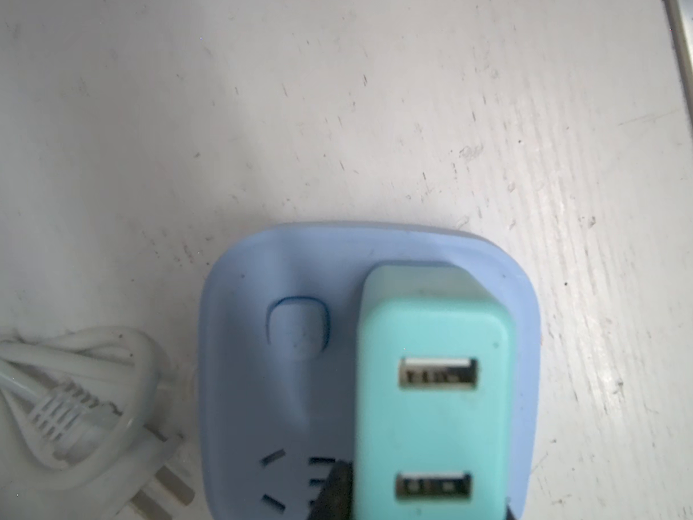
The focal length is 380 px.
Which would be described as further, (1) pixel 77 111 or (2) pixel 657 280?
(1) pixel 77 111

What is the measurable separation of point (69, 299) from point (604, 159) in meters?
0.19

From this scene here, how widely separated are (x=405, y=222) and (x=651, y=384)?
0.346 feet

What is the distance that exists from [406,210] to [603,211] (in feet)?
0.22

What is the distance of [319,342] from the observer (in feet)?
0.36

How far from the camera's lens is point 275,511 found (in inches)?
4.70

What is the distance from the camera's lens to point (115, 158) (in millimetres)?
144

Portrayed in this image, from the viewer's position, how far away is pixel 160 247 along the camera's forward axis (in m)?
0.14

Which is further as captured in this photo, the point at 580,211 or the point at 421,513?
the point at 580,211

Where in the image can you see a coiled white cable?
[58,398]

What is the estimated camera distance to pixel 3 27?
0.471 ft

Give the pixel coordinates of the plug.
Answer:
(432, 422)

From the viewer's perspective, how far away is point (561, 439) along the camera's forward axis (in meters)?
0.13

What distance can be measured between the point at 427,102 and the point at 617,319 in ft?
0.32

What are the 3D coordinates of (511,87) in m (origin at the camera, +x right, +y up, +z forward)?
(0.054, 0.053, 0.119)

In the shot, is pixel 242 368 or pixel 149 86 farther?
pixel 149 86

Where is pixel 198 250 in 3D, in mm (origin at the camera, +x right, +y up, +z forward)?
(-49, 3, 143)

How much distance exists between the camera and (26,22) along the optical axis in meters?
0.14

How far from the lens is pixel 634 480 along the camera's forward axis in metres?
0.13

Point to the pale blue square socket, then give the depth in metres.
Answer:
[278,398], 0.115 metres
